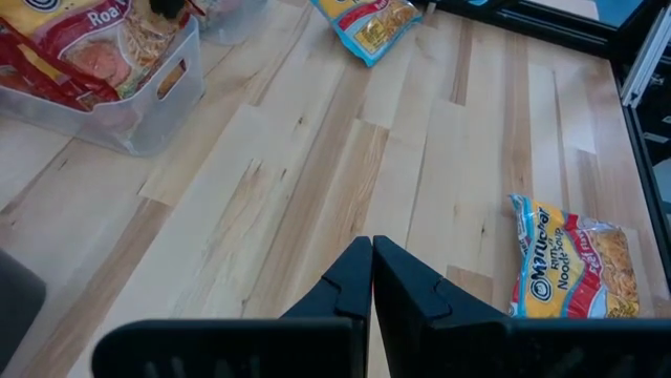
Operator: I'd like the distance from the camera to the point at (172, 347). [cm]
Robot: 3.5 cm
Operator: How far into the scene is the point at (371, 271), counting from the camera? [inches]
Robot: 3.2 in
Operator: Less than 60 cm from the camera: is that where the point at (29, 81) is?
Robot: yes
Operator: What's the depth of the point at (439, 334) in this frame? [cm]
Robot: 5.4 cm
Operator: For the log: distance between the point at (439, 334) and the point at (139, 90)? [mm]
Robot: 323 mm
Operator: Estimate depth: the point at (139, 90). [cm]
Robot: 29.1 cm
